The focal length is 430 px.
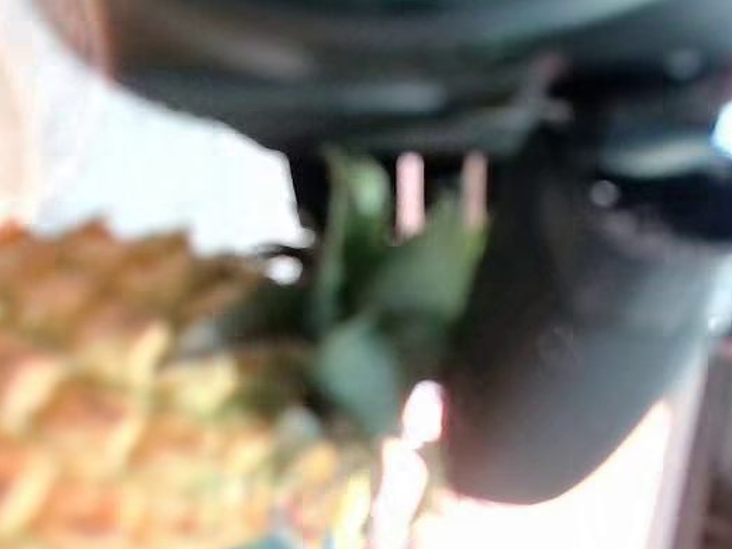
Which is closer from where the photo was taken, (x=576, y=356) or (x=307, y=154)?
(x=576, y=356)

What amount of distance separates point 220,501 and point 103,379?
0.035 metres

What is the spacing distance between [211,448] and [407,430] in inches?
1.61

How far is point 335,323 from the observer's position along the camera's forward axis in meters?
0.095

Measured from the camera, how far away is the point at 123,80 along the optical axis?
0.057 metres

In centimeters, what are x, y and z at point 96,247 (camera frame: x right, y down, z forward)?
(-5.5, -0.5, 9.5)

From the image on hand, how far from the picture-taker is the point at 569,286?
53mm

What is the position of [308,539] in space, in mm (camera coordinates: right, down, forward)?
(-13, 63, 101)

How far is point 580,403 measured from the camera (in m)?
0.063

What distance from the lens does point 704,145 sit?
4.8 centimetres

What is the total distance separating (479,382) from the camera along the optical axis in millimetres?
72

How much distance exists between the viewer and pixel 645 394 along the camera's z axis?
5.9 cm

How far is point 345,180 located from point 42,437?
0.071m

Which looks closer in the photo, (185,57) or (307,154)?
(185,57)

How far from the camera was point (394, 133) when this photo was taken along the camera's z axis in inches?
2.61

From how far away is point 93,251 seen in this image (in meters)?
0.094

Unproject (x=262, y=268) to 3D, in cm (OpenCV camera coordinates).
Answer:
(-2.3, -0.1, 10.0)

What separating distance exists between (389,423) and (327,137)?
2.42 inches

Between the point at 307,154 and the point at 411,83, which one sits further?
the point at 307,154

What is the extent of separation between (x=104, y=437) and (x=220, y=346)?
0.025 m

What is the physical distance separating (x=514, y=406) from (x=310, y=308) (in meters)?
0.050
